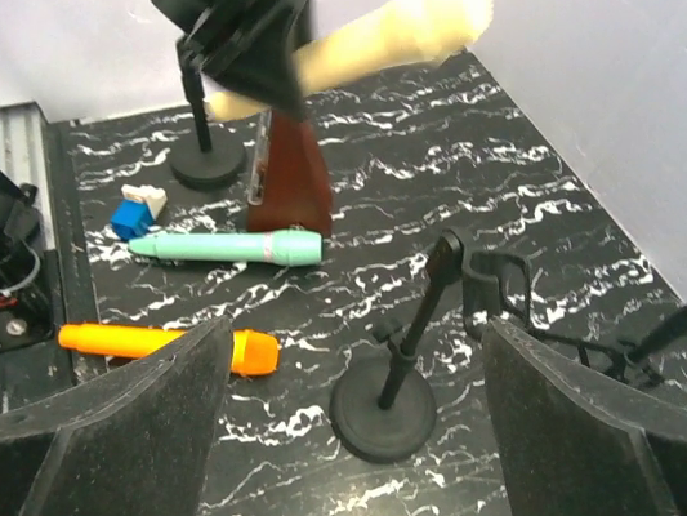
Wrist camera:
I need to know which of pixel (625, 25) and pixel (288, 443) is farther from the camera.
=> pixel (625, 25)
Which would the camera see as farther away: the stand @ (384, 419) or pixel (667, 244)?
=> pixel (667, 244)
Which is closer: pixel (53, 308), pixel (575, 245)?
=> pixel (53, 308)
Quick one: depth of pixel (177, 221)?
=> 67.8 cm
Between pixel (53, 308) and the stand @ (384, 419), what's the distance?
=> 40.4 cm
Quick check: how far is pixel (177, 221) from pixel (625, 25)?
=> 63.9 cm
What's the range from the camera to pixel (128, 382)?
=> 9.4 cm
